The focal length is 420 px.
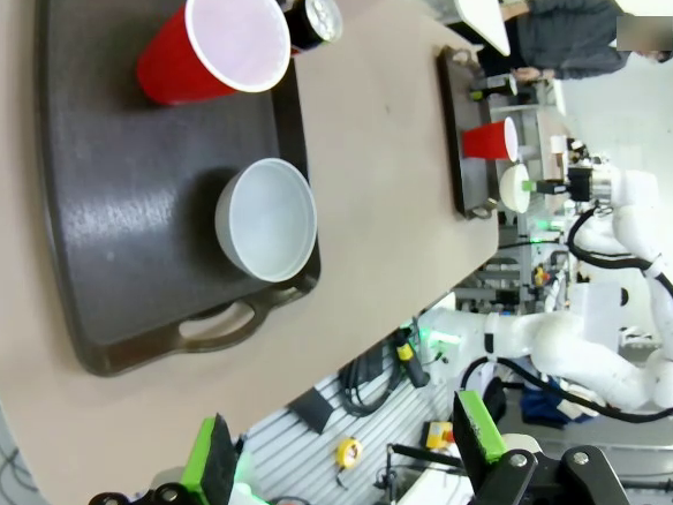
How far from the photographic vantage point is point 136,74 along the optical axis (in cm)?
31.5

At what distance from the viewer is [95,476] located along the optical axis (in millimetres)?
288

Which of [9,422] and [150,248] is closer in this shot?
[9,422]

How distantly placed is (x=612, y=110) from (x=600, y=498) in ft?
19.372

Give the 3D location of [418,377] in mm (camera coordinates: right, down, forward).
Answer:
(215, 323, 1040)

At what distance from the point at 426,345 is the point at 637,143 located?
507.1cm

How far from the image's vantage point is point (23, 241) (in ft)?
0.812

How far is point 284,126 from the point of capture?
44.9 cm

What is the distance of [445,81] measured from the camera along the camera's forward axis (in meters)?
0.862

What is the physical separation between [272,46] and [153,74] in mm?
98

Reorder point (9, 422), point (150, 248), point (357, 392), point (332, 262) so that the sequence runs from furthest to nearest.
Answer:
point (357, 392) > point (332, 262) > point (150, 248) > point (9, 422)

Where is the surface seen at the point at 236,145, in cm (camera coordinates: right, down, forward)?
(-10.4, -11.2, 41.9)

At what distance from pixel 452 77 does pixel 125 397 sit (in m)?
0.904

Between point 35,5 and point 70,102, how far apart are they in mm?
89

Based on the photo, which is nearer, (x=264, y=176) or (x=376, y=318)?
(x=264, y=176)

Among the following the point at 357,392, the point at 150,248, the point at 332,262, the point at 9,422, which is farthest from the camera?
the point at 357,392

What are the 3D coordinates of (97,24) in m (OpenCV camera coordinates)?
(-0.200, -0.194, 0.276)

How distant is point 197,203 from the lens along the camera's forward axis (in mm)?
381

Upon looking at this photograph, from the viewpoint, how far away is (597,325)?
8.413 ft

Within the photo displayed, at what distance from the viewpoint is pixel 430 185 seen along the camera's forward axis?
829mm

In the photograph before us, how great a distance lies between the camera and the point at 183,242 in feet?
1.215

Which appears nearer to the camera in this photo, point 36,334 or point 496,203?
point 36,334

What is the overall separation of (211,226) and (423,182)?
1.678 ft
